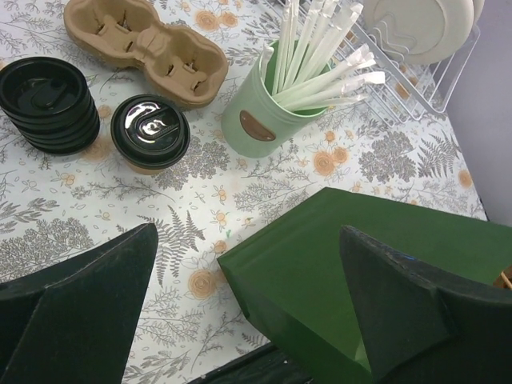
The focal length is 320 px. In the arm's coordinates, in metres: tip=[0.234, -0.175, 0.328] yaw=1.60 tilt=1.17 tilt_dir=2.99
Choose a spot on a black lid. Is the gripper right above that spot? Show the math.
Black lid: pixel (150, 130)
Spot straight below the gripper: (162, 261)
Gap right in the picture: about -0.037 m
Gap up in the picture: about 0.137 m
Picture right, in the arm's axes = (cos(yaw), sin(yaw)) = (cos(1.60), sin(1.60)) = (-0.029, 1.000)
Picture up, in the arm's axes = (-sin(yaw), cos(yaw)) = (-1.000, -0.029)
Move = gap right * picture right + gap up * picture up = -0.037 * (-0.029, 1.000) + 0.137 * (-1.000, -0.029) = (-0.136, -0.041) m
Goal = tip + move = (0.234, -0.175) + (-0.136, -0.041) = (0.098, -0.216) m
Distance to move = sqrt((-0.136)^2 + (-0.041)^2) = 0.142 m
Lined up (within 0.02 m)? 0.142 >= 0.02, so no
